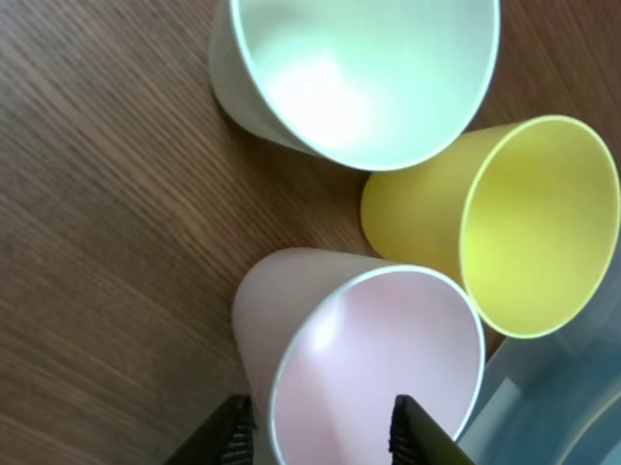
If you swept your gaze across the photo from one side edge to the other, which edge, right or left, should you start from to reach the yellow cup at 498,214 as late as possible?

Left.

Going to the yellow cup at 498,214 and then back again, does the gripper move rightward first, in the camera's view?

Yes.

